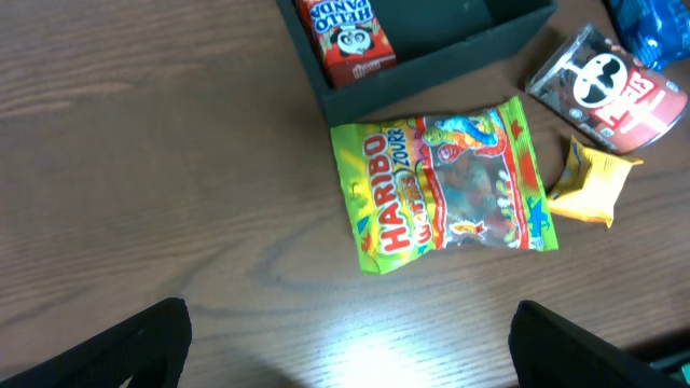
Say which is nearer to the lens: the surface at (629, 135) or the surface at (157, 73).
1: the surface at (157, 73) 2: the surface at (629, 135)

2: the surface at (629, 135)

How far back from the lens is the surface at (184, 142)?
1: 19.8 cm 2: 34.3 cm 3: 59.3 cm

2: 34.3 cm

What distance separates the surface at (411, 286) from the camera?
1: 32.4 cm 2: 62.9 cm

1: 32.4 cm

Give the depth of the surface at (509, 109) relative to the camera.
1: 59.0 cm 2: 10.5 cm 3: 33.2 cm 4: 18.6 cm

3: 33.2 cm

